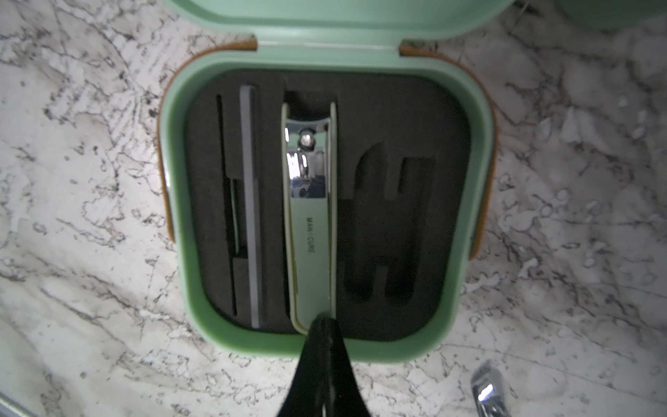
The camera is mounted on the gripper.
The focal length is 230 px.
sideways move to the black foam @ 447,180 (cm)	4.3 right
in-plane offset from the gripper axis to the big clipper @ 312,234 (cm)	0.6 left, 3.9 up
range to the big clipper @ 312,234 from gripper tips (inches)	1.6
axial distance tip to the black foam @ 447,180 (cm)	1.7
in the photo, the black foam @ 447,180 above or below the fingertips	above
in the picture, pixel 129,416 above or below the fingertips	below
